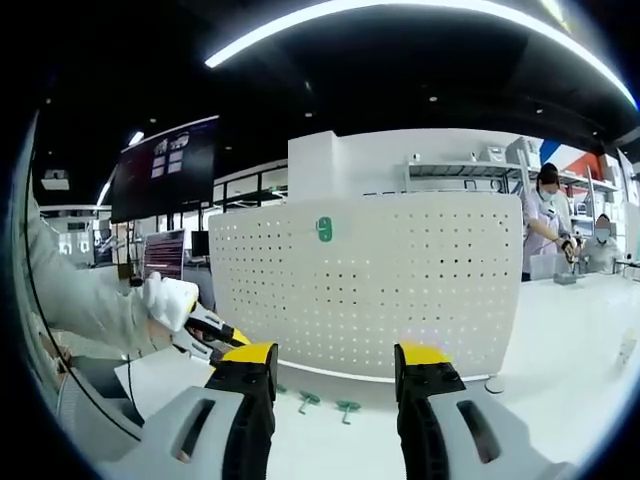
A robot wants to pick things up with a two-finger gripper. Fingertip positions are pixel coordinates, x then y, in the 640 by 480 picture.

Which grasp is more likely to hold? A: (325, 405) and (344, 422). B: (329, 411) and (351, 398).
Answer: B

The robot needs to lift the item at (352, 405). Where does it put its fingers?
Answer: [[336, 400], [355, 415]]

